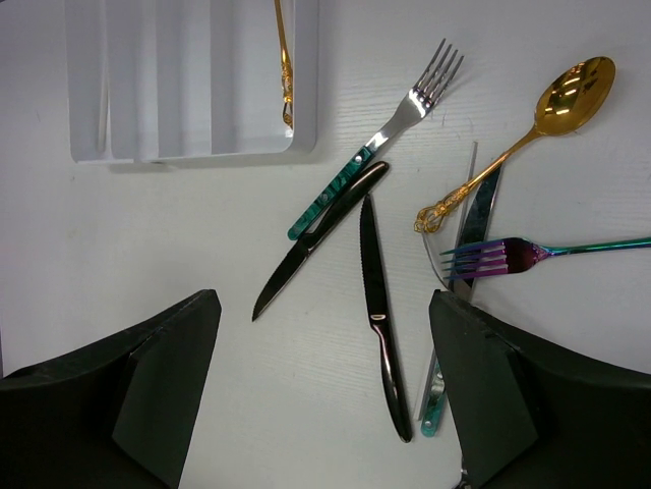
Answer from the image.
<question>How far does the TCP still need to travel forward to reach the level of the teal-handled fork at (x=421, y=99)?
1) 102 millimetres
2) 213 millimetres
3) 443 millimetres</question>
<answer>2)</answer>
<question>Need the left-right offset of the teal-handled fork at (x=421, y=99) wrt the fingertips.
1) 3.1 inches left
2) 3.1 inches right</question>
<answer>2)</answer>
